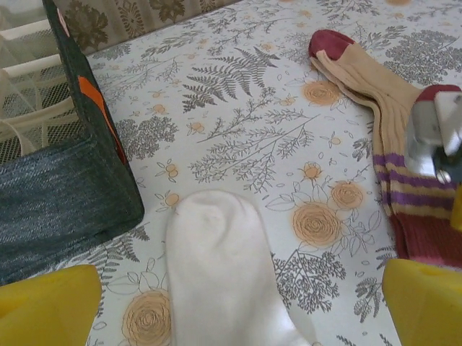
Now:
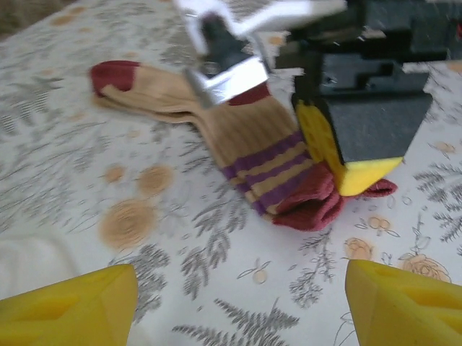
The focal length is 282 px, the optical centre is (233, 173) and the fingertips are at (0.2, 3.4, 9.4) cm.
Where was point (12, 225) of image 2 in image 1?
[225, 179]
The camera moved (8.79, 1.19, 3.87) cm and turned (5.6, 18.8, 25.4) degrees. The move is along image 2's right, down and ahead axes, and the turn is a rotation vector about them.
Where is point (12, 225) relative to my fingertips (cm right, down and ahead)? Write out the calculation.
Same point in image 1: (225, 179)
Lens distortion: small
Without the rotation = (225, 179) rotated by (-5.6, -18.8, -25.4) degrees = (141, 232)
Shift in x = 141 - 12 = 129 px
Pixels from centre = 141 - 233 = -92 px
Depth = (focal length * move right - pixels from centre * move ahead) / shift = (282 * 8.79 - (-92) * 3.87) / 129 = (2478.78 - (-356.04)) / 129 = 2834.82 / 129 = 22.0 cm
Right of the camera ~ -17.5 cm
Down from the camera ~ 4.2 cm
From the fingertips = (right, down, depth) - fingertips = (-17.5, 4.2, 22.0) - (0.2, 3.4, 9.4) = (-17.7, 0.8, 12.6) cm
Between the fingers? no
